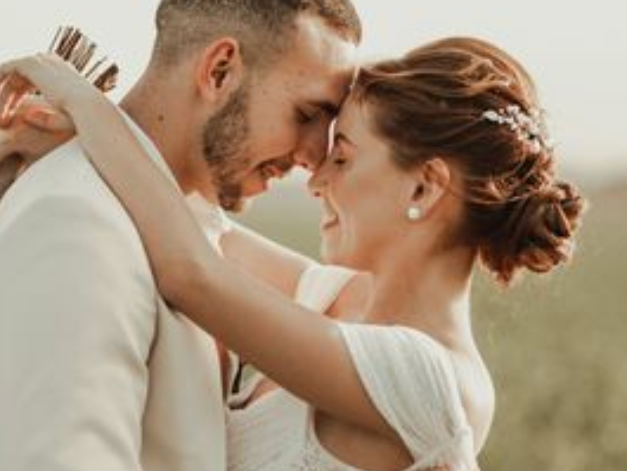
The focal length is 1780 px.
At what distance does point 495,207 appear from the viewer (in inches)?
134

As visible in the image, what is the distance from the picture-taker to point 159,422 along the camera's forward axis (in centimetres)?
293

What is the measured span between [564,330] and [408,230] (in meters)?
20.5

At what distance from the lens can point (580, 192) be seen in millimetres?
3611

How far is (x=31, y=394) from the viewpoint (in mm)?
2698

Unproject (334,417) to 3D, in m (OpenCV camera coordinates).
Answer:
(0.04, 0.32, 3.18)

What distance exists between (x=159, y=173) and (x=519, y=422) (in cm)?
1223

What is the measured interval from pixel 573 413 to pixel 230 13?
41.8 feet

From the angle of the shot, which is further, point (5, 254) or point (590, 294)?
point (590, 294)

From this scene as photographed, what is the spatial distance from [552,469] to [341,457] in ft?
31.1

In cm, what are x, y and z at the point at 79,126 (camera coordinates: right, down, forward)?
(-40, -19, 305)

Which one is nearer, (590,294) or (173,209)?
(173,209)

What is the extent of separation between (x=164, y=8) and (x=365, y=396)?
2.63ft

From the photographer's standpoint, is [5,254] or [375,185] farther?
[375,185]

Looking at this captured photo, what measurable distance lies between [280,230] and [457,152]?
63.6 meters

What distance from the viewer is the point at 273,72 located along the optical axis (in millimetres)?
3206

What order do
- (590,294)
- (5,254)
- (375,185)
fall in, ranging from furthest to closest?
1. (590,294)
2. (375,185)
3. (5,254)

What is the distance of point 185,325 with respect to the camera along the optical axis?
2.97m

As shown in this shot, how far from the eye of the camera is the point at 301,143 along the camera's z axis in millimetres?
3325

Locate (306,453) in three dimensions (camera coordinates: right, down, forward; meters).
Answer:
(-0.01, 0.38, 3.14)

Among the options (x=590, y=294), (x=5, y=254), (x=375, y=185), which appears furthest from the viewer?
(x=590, y=294)

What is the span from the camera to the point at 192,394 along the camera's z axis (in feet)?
9.72

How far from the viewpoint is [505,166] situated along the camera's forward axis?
3.38 metres
